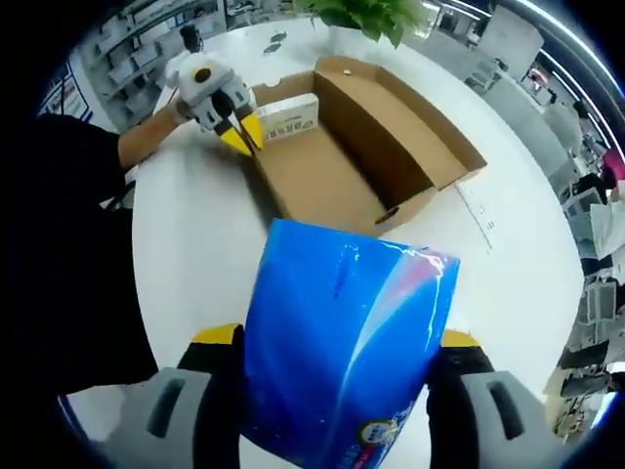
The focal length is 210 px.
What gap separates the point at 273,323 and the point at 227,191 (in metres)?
0.264

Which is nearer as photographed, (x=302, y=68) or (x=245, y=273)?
(x=245, y=273)

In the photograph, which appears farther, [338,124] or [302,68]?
[302,68]

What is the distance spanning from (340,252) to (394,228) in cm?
19.4

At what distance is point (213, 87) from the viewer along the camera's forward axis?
0.184m

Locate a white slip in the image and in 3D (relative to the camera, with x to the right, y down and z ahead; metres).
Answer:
(479, 211), at (0.283, -0.052, 0.309)

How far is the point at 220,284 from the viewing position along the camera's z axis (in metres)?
0.239

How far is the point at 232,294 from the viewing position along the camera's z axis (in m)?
0.237

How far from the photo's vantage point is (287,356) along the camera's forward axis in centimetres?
7.8

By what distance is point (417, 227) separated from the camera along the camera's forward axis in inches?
11.24

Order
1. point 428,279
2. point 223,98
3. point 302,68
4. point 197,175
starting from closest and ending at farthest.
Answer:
point 428,279 < point 223,98 < point 197,175 < point 302,68

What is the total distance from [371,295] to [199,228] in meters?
0.279

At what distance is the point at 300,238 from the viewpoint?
97mm

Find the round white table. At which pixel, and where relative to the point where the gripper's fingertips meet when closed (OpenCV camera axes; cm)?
[195, 254], offset (-19.8, -3.4, 12.1)

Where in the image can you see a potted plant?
(361,12)

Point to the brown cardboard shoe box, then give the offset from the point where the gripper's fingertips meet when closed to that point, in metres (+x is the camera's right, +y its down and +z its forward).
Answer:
(391, 136), offset (0.066, -0.181, 0.094)

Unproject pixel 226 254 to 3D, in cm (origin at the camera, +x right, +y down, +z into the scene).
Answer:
(-13.7, 2.0, 25.4)

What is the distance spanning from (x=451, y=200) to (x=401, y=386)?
33.2 cm

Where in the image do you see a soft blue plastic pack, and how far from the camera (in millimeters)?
(342, 352), 74 millimeters

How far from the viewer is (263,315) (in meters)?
0.087

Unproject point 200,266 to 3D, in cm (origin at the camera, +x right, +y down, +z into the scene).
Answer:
(-17.6, 3.7, 24.5)

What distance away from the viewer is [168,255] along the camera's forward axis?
9.55 inches
